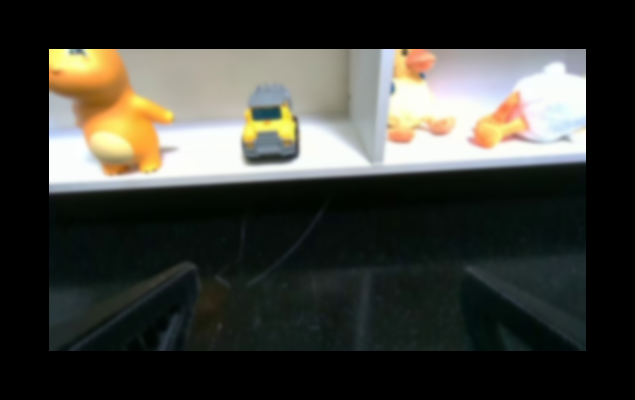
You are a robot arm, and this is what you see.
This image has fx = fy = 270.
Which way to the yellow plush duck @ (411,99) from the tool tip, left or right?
Right.
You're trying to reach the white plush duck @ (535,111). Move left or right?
Right.
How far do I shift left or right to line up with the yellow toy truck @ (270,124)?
Left 0.057 metres.
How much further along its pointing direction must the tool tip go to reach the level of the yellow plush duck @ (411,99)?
About 0.313 metres.
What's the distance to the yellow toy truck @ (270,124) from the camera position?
About 0.287 metres.
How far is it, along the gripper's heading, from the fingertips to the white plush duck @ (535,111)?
About 0.258 metres.
